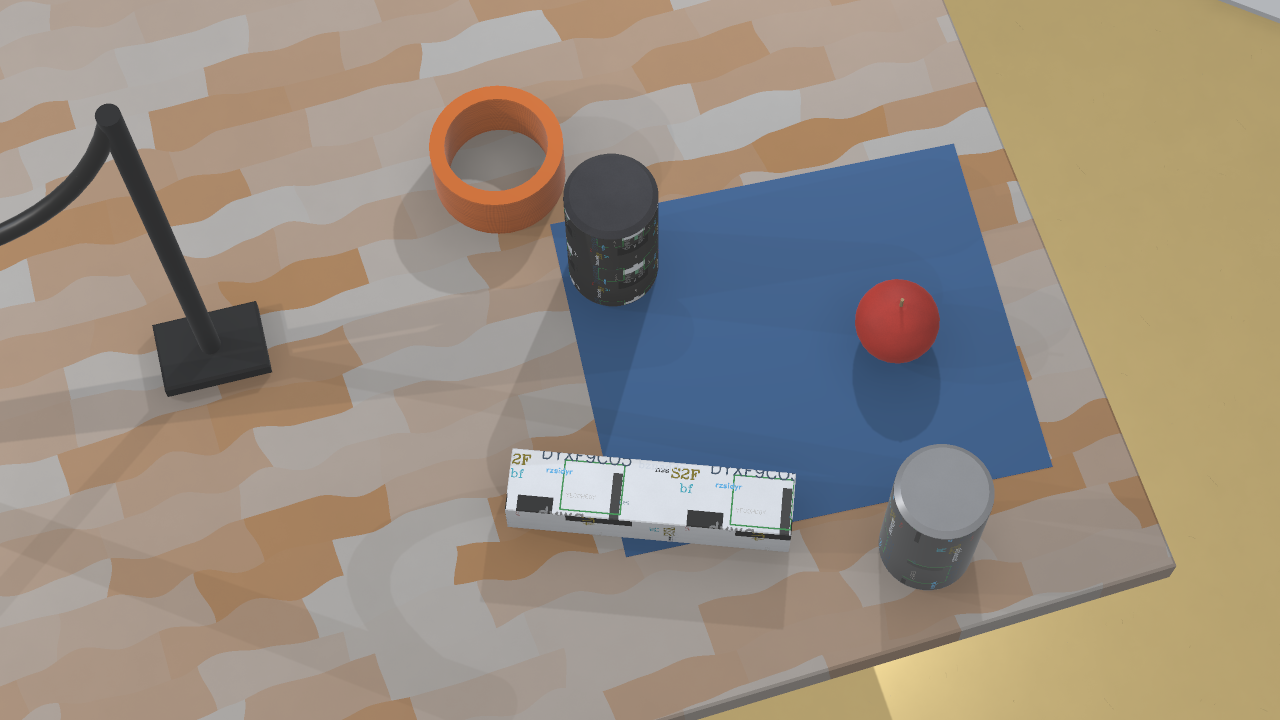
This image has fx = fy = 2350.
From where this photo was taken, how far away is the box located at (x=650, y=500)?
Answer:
1.62 metres
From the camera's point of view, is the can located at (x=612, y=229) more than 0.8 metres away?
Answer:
yep
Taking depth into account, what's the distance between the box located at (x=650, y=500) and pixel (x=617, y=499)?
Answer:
0.02 metres
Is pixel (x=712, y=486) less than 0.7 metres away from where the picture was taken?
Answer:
nope
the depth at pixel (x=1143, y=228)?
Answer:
2.78 metres
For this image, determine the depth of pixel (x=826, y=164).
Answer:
1.77 metres
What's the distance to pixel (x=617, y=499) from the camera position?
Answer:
1.62 metres
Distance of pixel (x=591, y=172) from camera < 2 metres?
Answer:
yep
